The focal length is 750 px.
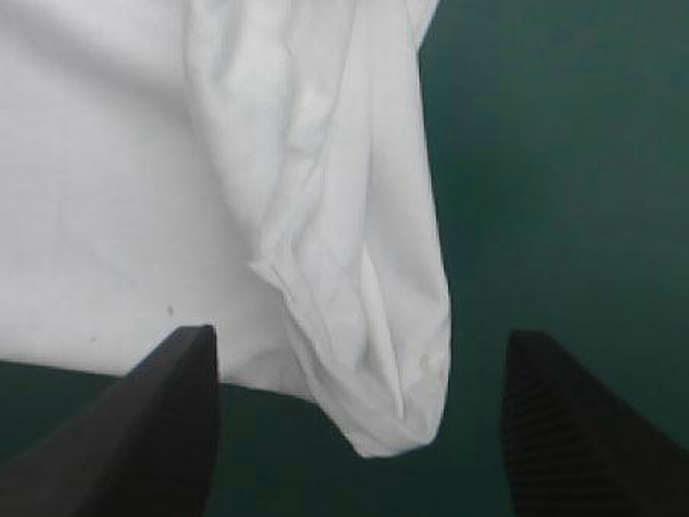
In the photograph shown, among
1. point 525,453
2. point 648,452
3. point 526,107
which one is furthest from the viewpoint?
point 526,107

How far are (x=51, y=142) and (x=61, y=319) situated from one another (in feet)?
0.197

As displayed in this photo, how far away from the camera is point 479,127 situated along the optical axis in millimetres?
238

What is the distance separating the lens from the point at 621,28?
0.228m

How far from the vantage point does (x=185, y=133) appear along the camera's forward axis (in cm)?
24.4

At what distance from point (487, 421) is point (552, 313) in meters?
0.043

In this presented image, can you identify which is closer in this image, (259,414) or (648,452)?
(648,452)

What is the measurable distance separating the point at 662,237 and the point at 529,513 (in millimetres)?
157

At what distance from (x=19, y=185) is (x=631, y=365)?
211 mm

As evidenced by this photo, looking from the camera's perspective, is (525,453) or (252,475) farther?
(252,475)

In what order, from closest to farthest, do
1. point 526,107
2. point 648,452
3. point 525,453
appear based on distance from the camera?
point 648,452
point 525,453
point 526,107

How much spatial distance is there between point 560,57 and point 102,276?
16.6cm

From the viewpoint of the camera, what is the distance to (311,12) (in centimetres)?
23.2

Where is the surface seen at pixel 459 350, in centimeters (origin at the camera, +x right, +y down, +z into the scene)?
(3.8, 3.0, 25.5)

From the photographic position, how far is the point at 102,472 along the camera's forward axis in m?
0.081

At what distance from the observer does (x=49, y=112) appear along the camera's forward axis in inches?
9.67

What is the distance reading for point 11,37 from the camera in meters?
0.240

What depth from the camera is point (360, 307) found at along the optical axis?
0.820 feet

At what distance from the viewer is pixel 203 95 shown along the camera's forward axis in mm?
240

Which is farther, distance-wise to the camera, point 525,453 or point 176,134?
point 176,134

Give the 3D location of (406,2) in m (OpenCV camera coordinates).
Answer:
(0.019, -0.080, 0.230)

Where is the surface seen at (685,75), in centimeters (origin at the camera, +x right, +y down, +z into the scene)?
(10.6, -5.7, 23.0)

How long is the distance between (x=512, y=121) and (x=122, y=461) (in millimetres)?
184
